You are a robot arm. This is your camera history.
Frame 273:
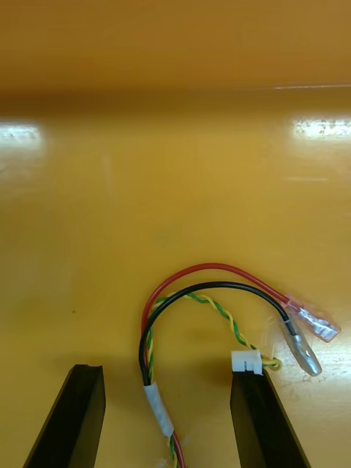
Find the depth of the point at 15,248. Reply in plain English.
It's 0.095 m away.
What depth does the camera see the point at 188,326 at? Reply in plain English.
0.101 m, roughly.
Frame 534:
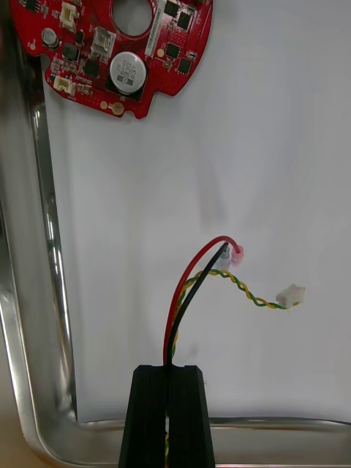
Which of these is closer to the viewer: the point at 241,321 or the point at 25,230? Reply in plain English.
The point at 25,230 is in front.
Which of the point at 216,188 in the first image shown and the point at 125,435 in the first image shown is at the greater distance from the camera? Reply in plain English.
The point at 125,435 in the first image shown, it's more distant.
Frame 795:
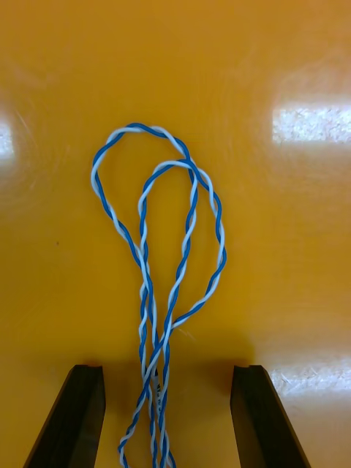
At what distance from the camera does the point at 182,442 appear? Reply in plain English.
Around 0.110 m.
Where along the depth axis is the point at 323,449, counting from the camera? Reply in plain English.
I'd estimate 0.113 m.
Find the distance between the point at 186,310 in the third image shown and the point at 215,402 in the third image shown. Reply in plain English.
Somewhere around 0.040 m.
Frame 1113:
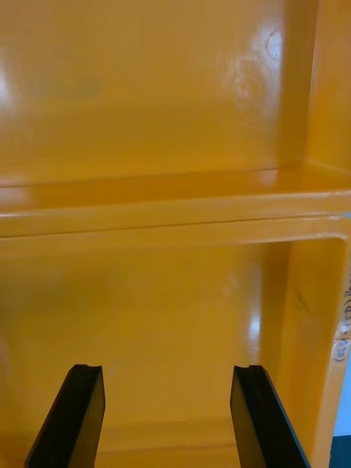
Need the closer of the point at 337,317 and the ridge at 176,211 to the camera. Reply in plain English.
I'd say the ridge at 176,211.
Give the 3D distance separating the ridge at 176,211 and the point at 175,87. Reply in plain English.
The distance is about 0.096 m.
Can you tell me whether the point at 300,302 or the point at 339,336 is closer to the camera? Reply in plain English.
The point at 339,336, I think.
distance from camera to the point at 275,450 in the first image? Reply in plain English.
The depth is 0.070 m.
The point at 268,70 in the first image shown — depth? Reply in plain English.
Looks like 0.081 m.
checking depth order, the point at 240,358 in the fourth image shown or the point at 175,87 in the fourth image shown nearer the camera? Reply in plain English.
It's the point at 175,87 in the fourth image shown.
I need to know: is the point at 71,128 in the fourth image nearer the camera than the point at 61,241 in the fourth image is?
no
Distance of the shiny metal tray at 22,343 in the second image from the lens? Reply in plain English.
Roughly 0.159 m from the viewpoint.
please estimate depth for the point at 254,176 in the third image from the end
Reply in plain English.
Roughly 0.158 m from the viewpoint.
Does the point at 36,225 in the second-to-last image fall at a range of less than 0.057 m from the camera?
no
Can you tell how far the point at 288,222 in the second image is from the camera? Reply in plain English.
It's roughly 0.165 m from the lens.
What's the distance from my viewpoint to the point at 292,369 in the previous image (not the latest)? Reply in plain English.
Approximately 0.104 m.
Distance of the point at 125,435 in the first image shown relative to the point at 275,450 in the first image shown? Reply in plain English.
roughly 0.068 m
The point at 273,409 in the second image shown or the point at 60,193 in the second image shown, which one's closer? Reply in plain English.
The point at 60,193 in the second image shown is closer to the camera.
